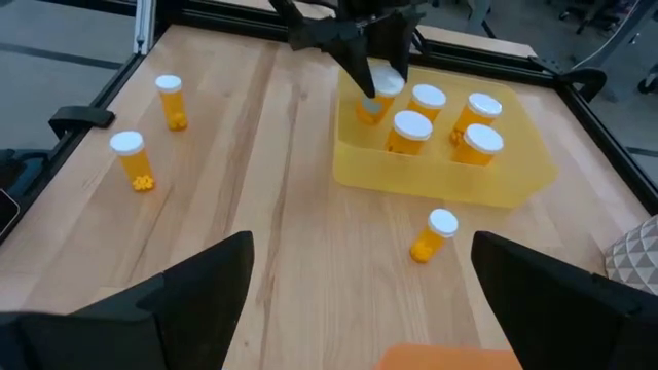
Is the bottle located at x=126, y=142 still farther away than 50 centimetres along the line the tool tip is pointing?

no

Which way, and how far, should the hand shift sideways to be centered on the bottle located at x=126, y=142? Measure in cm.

left: 19.3 centimetres

